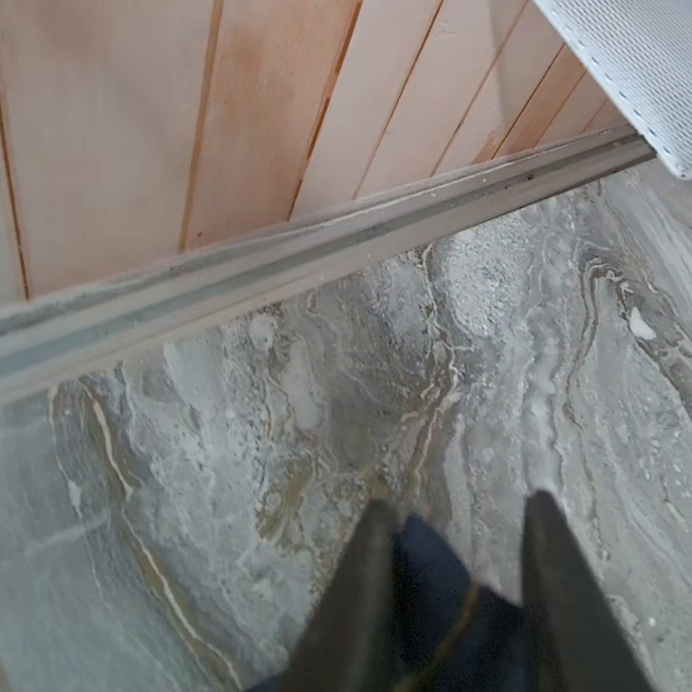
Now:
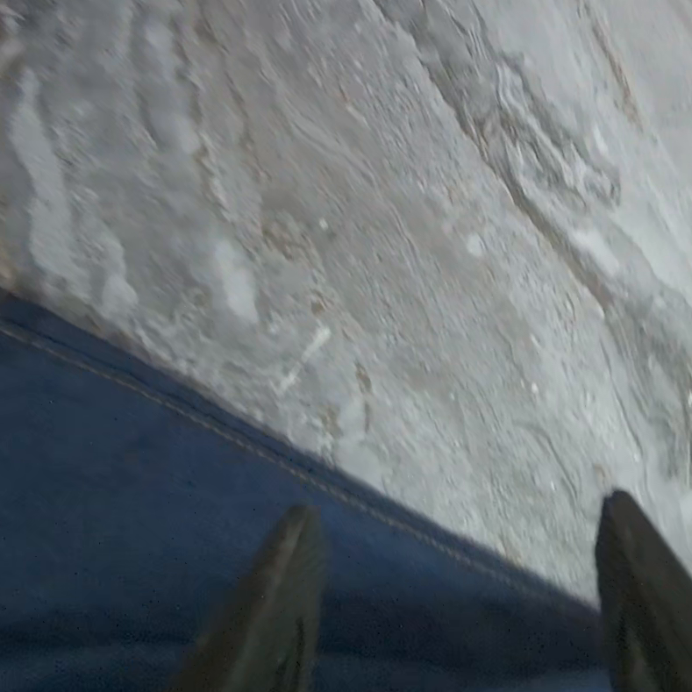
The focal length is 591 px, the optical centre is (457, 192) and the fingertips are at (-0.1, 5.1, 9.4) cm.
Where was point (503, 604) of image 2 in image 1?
out of view
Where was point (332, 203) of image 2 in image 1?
[659, 601]
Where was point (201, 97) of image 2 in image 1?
[563, 467]
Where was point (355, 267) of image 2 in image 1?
[678, 678]
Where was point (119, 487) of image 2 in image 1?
out of view
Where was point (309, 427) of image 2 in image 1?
out of view
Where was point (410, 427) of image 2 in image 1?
out of view
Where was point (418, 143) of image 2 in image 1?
out of view
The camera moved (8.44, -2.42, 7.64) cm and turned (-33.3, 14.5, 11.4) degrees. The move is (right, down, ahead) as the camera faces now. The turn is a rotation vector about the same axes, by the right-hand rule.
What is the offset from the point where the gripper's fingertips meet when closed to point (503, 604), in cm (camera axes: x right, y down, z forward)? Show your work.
Same point in image 1: out of view, so can't triangulate
Depth by eye ≈ 25.0 cm
Right of the camera ≈ 2.0 cm
Down from the camera ≈ 16.3 cm
Offset = (right, down, depth) − fingertips = (2.0, 16.3, 25.0) − (-0.1, 5.1, 9.4) = (2.1, 11.2, 15.6) cm
Between the fingers? no
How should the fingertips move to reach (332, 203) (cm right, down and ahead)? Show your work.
Same point in image 1: (659, 601)
Lens distortion: small
Without the rotation = (659, 601) rotated by (33.3, -14.5, -11.4) degrees = (510, 175)
Parallax in x = 510 − 332 = 178 px
Pixels from centre = 510 − 457 = 53 px
Depth = (focal length × move right − pixels from centre × move ahead) / parallax = (591 × 8.44 − 53 × 7.64) / 178 = (4988.04 − 404.92) / 178 = 4583.12 / 178 = 25.7 cm
Right of the camera = (x − centre x) × depth / focal length = (332 − 457) × 25.7 / 591 = -5.4 cm
Down from the camera = (y − centre y) × depth / focal length = (203 − 192) × 25.7 / 591 = 0.5 cm
Offset = (right, down, depth) − fingertips = (-5.4, 0.5, 25.7) − (-0.1, 5.1, 9.4) = (-5.3, -4.6, 16.3) cm
Between the fingers? no
